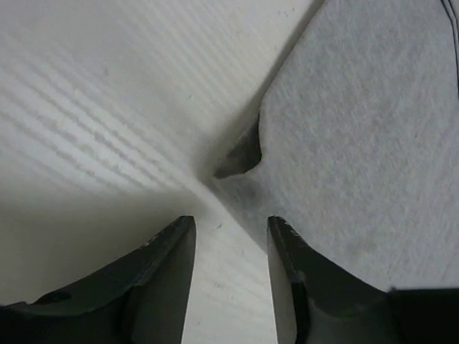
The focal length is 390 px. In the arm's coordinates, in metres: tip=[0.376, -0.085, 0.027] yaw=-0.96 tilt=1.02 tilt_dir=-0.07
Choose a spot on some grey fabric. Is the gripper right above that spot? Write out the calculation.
Grey fabric: at (367, 146)
Going straight down, the gripper lands at: (203, 219)
Offset right in the image ≈ 0.128 m
Offset up in the image ≈ 0.023 m
Image right, in the arm's axes = (cos(yaw), sin(yaw)) = (cos(-0.96), sin(-0.96)) = (0.574, -0.819)
Image up, in the arm's axes = (-sin(yaw), cos(yaw)) = (0.819, 0.574)
Move = offset right * image right + offset up * image up = 0.128 * (0.574, -0.819) + 0.023 * (0.819, 0.574) = (0.092, -0.092) m
New position = tip + move = (0.376, -0.085) + (0.092, -0.092) = (0.468, -0.177) m
Length of the move = sqrt(0.092^2 + (-0.092)^2) = 0.130 m
Lined up (within 0.02 m)? 0.130 >= 0.02, so no
